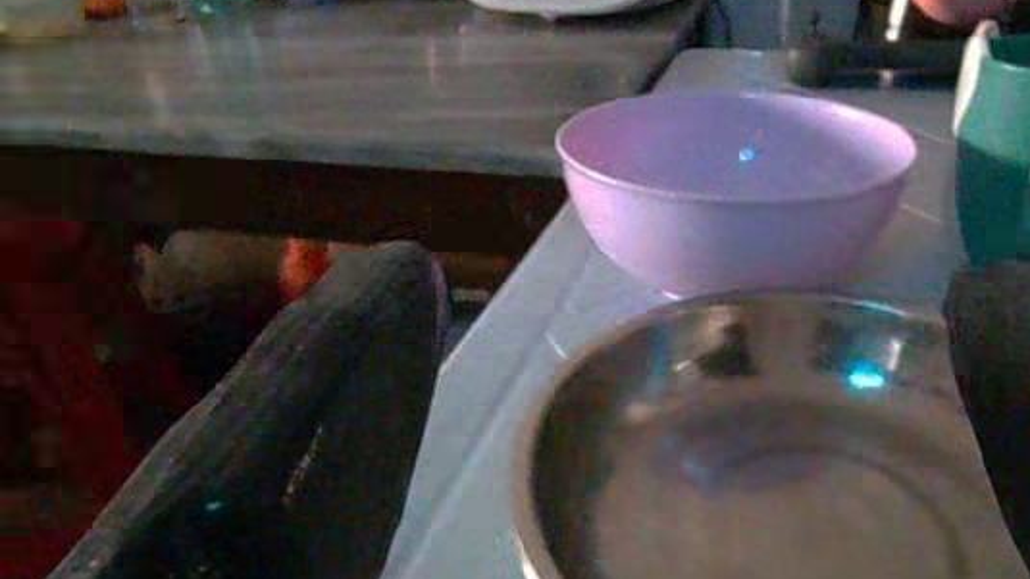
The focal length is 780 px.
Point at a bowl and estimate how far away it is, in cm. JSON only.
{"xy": [665, 154], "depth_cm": 36.3}
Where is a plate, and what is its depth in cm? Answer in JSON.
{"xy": [759, 520], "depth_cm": 20.8}
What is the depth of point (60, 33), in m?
0.85
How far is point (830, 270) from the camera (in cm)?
27.7
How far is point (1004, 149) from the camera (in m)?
0.30
